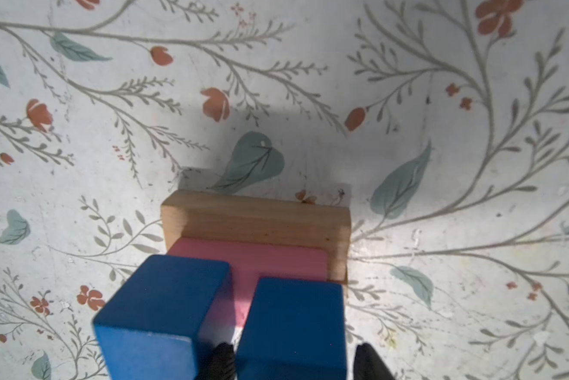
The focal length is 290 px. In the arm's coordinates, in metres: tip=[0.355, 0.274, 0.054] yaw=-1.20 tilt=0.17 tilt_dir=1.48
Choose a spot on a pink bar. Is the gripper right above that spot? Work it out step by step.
Pink bar: at (254, 261)
Spot straight below the gripper: (291, 359)
Offset right in the picture ≈ -0.016 m
Offset up in the picture ≈ 0.022 m
Picture right, in the arm's axes = (cos(yaw), sin(yaw)) = (cos(-1.20), sin(-1.20)) = (0.362, -0.932)
Picture up, in the arm's axes = (-sin(yaw), cos(yaw)) = (0.932, 0.362)
Move = offset right × picture right + offset up × picture up = -0.016 × (0.362, -0.932) + 0.022 × (0.932, 0.362) = (0.015, 0.023) m
Goal = tip + move = (0.355, 0.274) + (0.015, 0.023) = (0.370, 0.297) m
Distance to move = √(0.015² + 0.023²) = 0.027 m
Lined up (within 0.02 m)? 0.027 ≥ 0.02, so no
